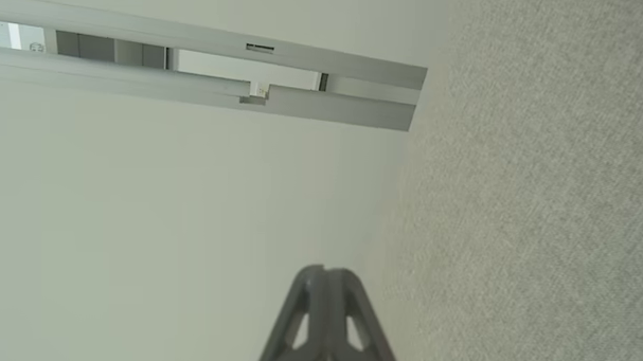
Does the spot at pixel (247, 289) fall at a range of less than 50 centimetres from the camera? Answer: no
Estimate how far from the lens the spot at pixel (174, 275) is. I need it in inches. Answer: around 34.4 inches
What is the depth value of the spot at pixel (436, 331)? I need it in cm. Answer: around 30.4 centimetres
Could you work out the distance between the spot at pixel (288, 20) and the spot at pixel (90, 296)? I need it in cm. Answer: around 57.6 centimetres
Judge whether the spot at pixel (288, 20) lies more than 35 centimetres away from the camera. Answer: yes
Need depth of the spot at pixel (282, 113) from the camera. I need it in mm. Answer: around 744 millimetres
